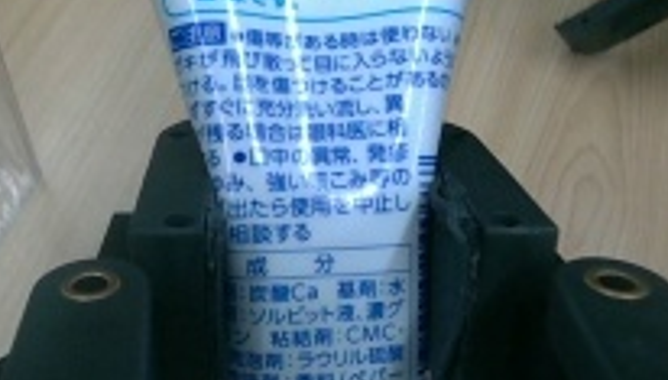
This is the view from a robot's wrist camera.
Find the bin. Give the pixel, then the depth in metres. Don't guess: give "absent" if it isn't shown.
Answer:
absent
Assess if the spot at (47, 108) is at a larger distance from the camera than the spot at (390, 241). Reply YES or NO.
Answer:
YES
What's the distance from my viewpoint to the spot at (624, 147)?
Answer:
Maybe 0.280 meters.
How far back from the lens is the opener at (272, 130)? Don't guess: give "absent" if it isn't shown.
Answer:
absent
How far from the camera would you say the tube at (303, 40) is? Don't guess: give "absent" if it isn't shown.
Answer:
Roughly 0.088 meters from the viewpoint.
